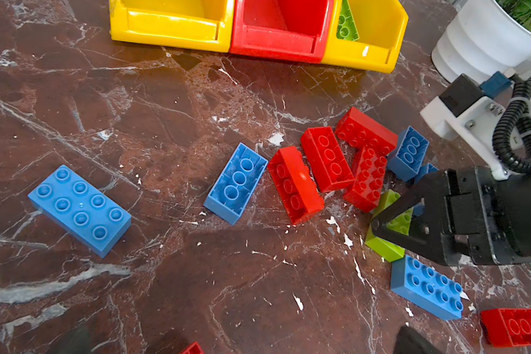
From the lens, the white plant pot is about eighteen inches away.
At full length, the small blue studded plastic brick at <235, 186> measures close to three inches.
